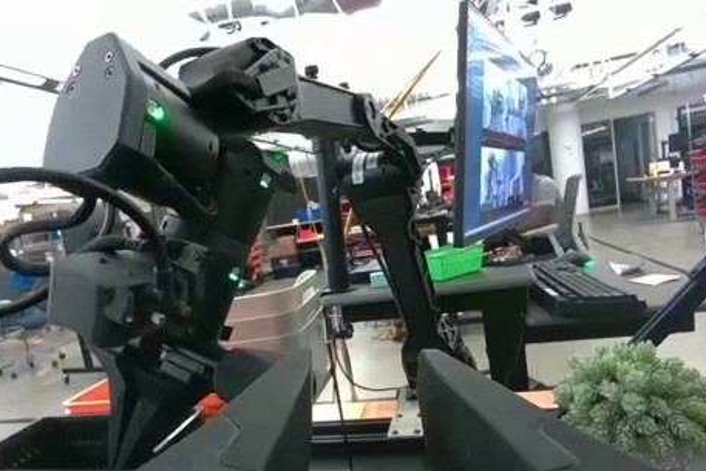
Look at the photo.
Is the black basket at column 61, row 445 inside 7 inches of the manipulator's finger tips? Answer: nope
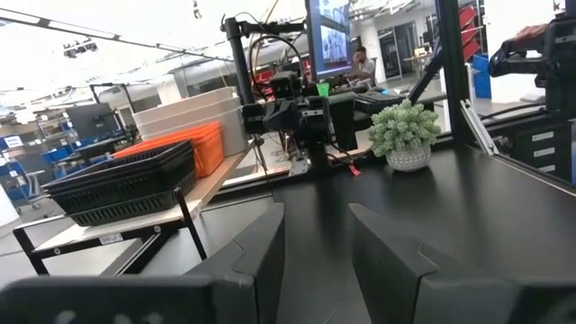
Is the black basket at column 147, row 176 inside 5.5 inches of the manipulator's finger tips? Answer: nope
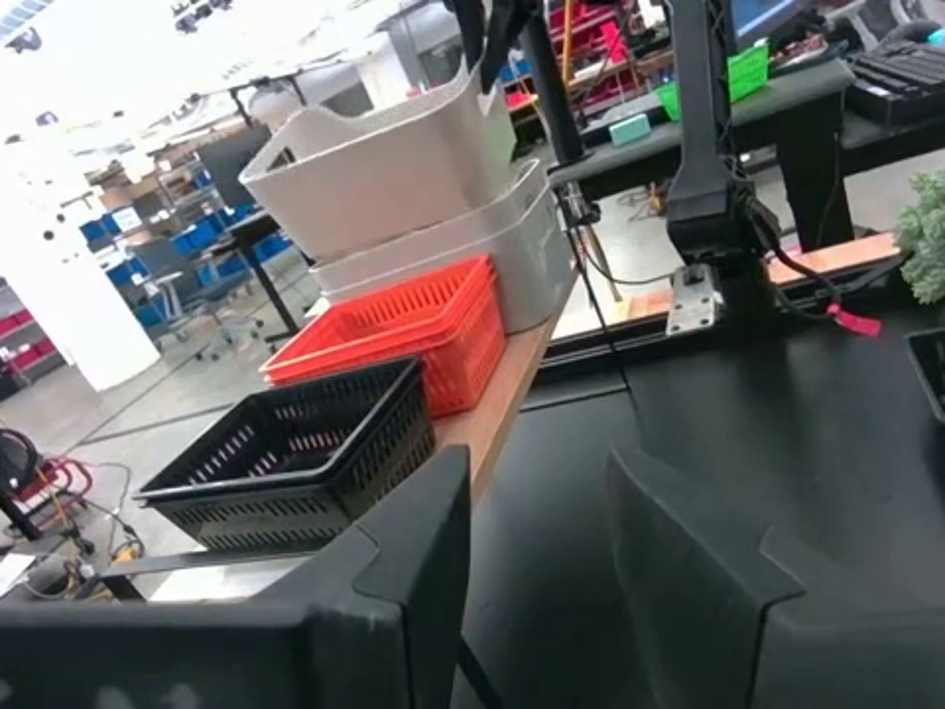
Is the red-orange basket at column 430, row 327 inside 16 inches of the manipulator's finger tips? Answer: yep
